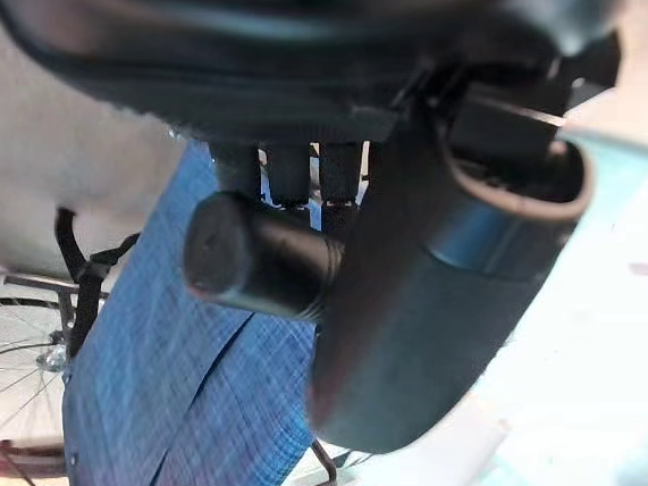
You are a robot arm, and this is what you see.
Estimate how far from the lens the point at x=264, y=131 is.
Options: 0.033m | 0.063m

0.063m

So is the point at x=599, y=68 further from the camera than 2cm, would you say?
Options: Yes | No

Yes

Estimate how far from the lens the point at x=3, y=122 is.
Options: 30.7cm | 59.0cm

59.0cm

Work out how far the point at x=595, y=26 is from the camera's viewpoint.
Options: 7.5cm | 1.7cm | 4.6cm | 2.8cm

4.6cm

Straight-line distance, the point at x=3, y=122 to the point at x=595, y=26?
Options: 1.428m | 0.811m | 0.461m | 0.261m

0.811m

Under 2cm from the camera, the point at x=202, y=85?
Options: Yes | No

No

